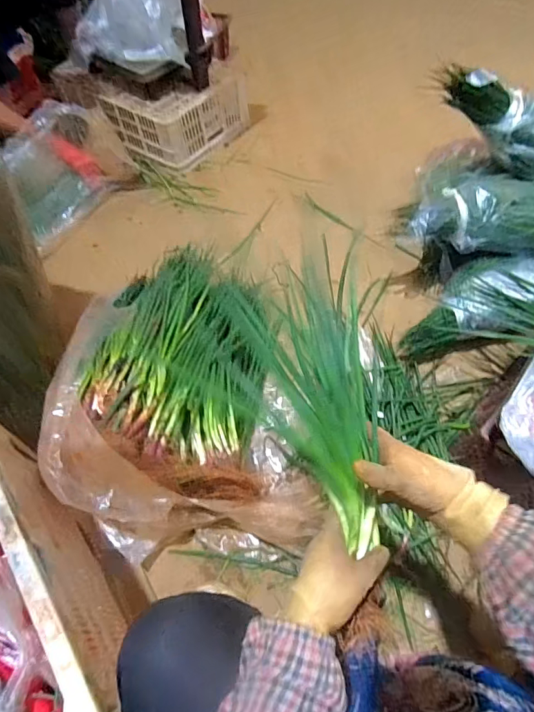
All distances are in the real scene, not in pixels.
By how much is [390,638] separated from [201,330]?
25.12 inches

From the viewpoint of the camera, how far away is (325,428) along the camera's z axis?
0.41 metres

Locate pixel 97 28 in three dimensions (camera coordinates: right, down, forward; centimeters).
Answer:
(-47.3, -91.5, 122.6)

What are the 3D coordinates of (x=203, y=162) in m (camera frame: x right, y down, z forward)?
(-0.204, -0.629, 1.405)

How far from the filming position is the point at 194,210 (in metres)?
1.31

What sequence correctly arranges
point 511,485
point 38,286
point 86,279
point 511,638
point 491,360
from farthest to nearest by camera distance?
1. point 86,279
2. point 491,360
3. point 38,286
4. point 511,485
5. point 511,638

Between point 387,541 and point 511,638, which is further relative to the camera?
point 387,541

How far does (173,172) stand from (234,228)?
12.68 inches

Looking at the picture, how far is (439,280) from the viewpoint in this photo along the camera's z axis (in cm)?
105.3

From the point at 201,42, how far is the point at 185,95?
0.498ft

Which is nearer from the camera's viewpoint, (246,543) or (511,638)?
(511,638)

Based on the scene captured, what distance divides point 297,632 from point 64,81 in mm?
1704

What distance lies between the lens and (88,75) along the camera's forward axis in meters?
1.46

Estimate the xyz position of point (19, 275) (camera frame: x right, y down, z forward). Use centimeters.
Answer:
(-44.3, -14.4, 78.4)

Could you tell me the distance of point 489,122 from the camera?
1027 mm

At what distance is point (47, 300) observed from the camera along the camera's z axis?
2.809 feet

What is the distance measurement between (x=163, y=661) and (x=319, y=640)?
0.15 metres

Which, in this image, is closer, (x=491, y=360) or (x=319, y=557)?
(x=319, y=557)

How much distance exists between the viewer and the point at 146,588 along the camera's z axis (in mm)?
780

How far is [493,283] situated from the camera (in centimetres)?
83.6

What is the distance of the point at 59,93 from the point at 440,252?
1.33 metres

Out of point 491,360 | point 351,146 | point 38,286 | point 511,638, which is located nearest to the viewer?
point 511,638

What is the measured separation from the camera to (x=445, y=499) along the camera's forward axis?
35.5cm
